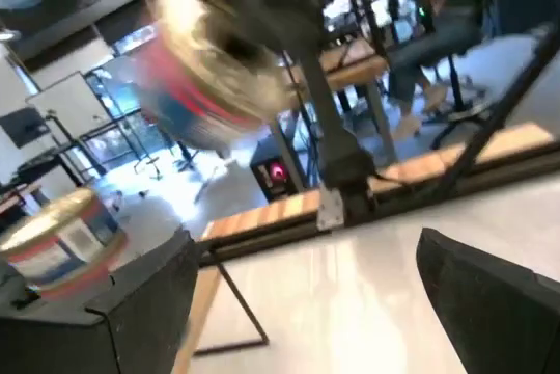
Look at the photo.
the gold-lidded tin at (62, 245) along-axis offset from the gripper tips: 4.9 in.
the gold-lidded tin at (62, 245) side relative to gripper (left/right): Left.
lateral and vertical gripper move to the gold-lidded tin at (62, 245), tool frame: Left 6.8 in, then down 2.7 in.
